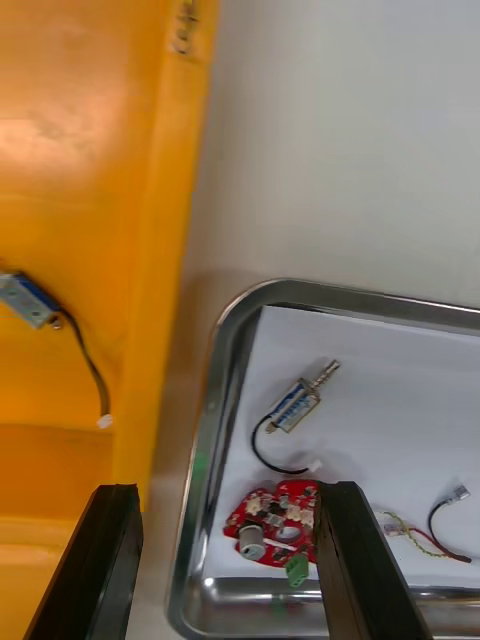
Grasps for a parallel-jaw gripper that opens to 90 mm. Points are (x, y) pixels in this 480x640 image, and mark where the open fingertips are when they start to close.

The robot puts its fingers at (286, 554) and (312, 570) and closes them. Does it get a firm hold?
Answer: Yes

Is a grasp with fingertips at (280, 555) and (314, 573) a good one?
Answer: Yes

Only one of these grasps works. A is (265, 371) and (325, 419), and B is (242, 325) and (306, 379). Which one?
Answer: A

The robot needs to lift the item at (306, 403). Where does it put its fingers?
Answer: [[267, 387], [305, 422]]

